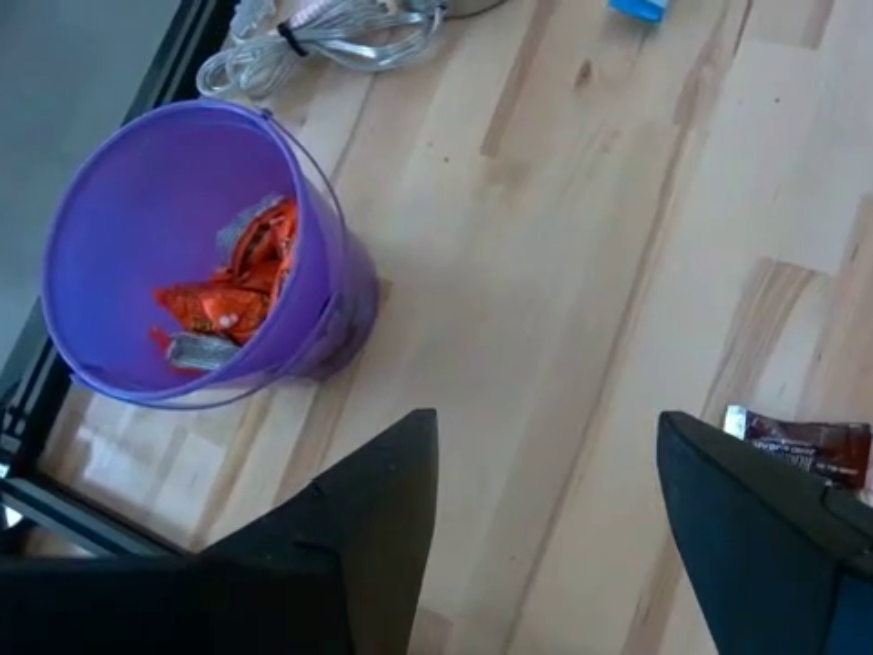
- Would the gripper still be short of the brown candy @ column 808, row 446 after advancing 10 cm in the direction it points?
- yes
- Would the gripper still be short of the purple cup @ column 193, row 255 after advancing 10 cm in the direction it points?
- yes
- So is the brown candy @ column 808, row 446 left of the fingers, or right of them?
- For the brown candy @ column 808, row 446, it's right.
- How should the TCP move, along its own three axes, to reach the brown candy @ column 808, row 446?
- It's 14.4 cm right, 9.6 cm down and 15.7 cm forward in the gripper's frame.
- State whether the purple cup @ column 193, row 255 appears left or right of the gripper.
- The answer is left.
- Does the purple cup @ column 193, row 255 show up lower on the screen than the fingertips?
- No.
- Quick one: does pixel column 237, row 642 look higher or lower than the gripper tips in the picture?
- In the picture, pixel column 237, row 642 appears lower than the gripper tips.
